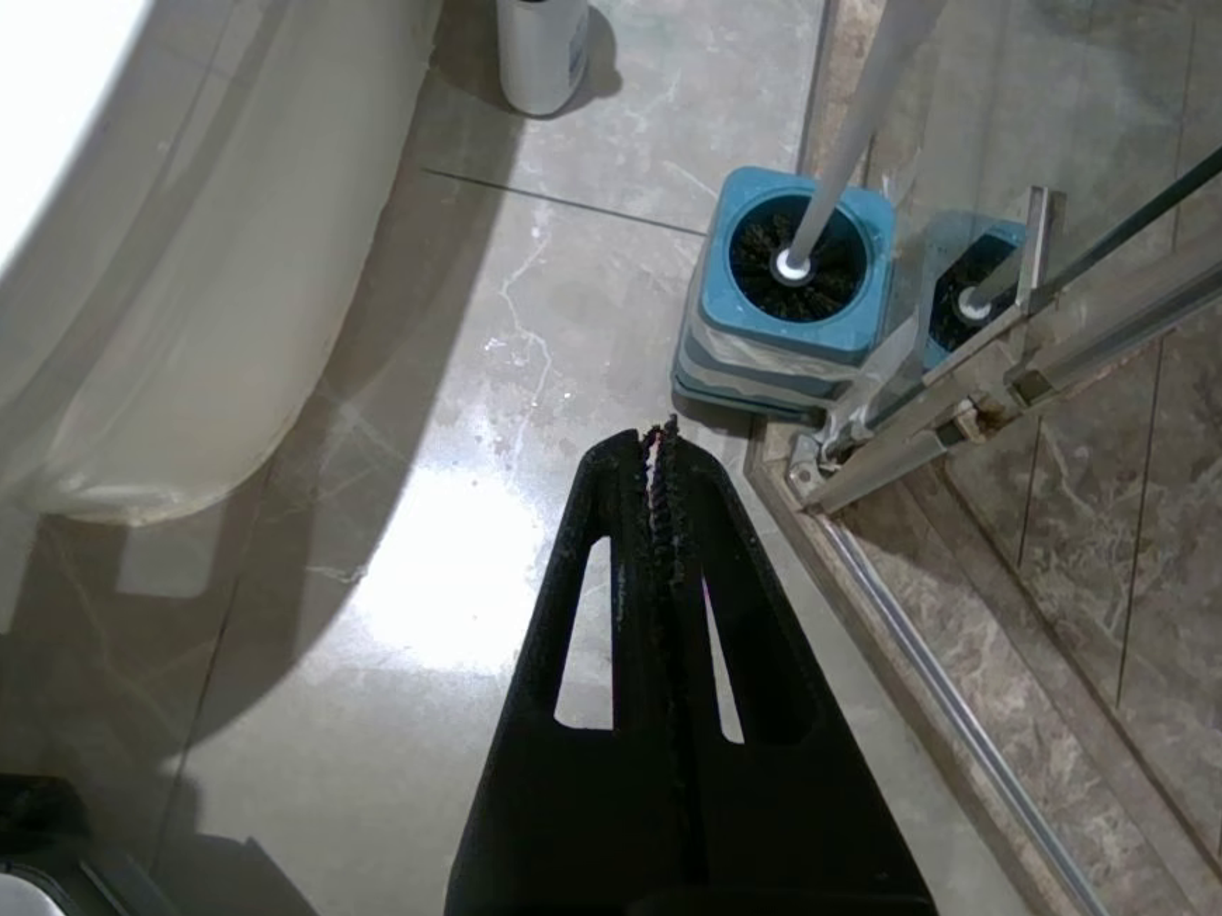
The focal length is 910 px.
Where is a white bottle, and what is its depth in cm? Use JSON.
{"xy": [544, 89], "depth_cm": 67.2}
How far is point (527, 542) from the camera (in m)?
0.655
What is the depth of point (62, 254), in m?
0.276
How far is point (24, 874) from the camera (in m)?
0.379
